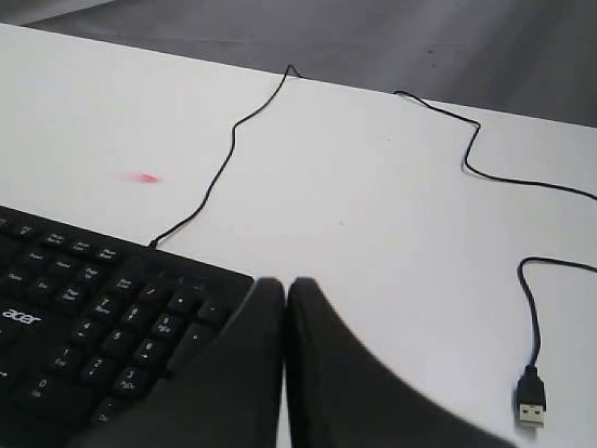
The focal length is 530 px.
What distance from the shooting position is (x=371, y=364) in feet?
0.267

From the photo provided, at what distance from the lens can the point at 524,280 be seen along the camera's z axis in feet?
1.360

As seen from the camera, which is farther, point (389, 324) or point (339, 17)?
point (339, 17)

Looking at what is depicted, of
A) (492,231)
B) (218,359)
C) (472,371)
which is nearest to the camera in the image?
(218,359)

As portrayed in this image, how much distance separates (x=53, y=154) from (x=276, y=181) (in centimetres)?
20.4

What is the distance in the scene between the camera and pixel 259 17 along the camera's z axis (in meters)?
1.155

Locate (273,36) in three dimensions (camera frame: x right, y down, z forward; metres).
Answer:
(-0.056, -0.421, 1.175)

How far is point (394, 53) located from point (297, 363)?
117.7cm

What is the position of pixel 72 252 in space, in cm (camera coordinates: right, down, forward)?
(-14.5, 1.8, 34.0)

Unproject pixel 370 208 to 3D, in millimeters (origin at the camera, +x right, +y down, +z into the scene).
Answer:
(62, -14, 467)

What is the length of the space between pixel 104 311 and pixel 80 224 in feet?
0.413

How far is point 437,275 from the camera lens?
0.408m

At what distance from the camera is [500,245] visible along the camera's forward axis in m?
0.446

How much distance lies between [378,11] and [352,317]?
92.9cm

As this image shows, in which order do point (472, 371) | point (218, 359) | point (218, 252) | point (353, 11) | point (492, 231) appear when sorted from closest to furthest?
1. point (218, 359)
2. point (472, 371)
3. point (218, 252)
4. point (492, 231)
5. point (353, 11)

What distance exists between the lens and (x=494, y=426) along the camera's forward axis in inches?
12.33

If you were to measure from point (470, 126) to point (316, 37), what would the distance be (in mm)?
645

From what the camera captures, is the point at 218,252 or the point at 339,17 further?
the point at 339,17

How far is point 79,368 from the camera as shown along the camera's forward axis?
0.911 ft

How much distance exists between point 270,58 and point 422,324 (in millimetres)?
964

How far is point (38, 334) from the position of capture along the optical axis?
0.291 meters

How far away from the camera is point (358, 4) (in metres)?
1.120

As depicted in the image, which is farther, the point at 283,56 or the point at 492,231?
the point at 283,56
